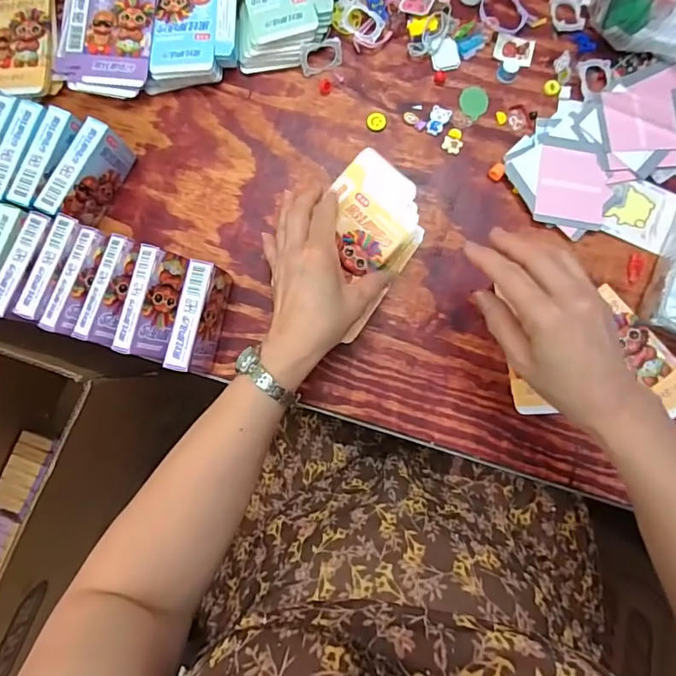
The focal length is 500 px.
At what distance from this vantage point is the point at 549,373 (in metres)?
0.337

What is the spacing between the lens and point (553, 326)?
1.058ft

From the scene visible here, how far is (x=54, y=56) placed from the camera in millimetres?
480

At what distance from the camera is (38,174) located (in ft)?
1.388

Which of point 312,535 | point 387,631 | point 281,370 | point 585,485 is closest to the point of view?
point 387,631

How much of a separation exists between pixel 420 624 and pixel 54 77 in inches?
22.49

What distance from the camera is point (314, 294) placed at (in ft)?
1.231

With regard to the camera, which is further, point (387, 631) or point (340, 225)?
point (340, 225)

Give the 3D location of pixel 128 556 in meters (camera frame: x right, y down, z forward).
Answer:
(-0.128, 0.132, 0.319)

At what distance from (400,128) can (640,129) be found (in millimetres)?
238

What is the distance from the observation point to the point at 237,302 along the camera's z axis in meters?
0.481

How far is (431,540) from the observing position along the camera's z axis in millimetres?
394

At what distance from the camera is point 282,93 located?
49.5 centimetres

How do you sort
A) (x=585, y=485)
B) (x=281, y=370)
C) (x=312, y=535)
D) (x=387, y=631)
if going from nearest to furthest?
1. (x=387, y=631)
2. (x=281, y=370)
3. (x=312, y=535)
4. (x=585, y=485)

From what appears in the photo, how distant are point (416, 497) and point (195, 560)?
193 millimetres

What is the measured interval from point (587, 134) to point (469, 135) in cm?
11.4

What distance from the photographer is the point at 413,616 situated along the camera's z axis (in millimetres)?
268

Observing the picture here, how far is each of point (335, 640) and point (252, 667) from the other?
3.8cm

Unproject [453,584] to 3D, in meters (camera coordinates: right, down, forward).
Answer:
(0.080, 0.168, 0.362)

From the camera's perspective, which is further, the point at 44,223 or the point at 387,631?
the point at 44,223

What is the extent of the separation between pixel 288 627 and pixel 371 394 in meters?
0.239

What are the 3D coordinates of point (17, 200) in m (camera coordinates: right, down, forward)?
(-0.277, -0.120, 0.421)
